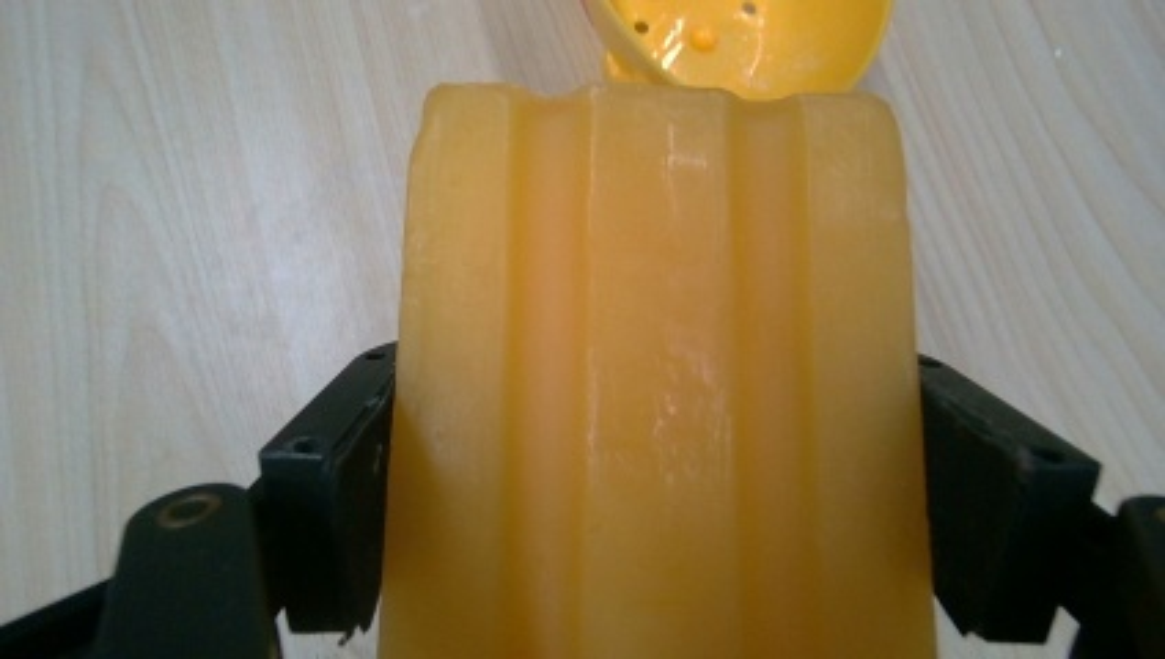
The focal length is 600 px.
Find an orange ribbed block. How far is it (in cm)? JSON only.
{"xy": [658, 503], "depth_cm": 7.0}
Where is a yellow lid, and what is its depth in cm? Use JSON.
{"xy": [765, 48], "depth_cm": 18.5}
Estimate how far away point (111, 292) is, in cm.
16.9
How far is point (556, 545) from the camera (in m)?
0.07
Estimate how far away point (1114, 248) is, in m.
0.19
